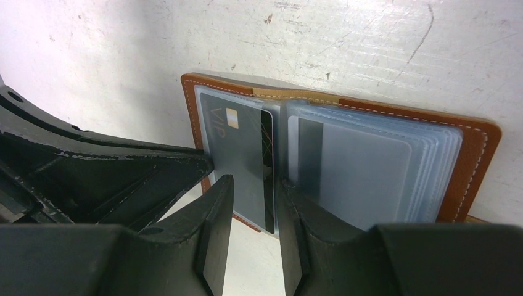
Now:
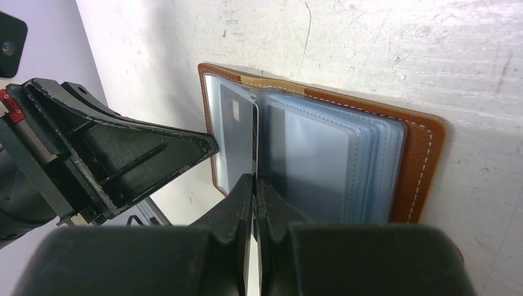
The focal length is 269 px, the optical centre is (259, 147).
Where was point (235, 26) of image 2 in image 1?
[292, 11]
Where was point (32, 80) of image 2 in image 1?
out of view
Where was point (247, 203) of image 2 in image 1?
on the gripper
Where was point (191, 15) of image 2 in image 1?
out of view
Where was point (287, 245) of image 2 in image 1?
on the gripper
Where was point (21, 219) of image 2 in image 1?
out of view
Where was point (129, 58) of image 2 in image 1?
[59, 21]
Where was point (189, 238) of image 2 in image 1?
on the gripper
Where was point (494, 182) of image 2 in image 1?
out of view
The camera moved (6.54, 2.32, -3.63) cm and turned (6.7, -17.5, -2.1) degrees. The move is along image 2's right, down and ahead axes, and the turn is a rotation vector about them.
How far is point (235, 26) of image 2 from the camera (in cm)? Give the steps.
Match in image 1: (292, 11)
Lens distortion: small
Without the rotation = (292, 11) rotated by (-6.7, 17.5, 2.1) degrees = (382, 41)
Shift in x = 382 - 235 = 147 px
Pixels from centre = 382 - 259 = 123 px
Depth = (focal length * move right - pixels from centre * move ahead) / shift = (269 * 6.54 - 123 * (-3.63)) / 147 = (1759.26 - (-446.49)) / 147 = 2205.75 / 147 = 15.0 cm
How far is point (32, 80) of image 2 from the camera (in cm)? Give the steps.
Match in image 1: out of view, so can't triangulate
Depth ~ 16.3 cm
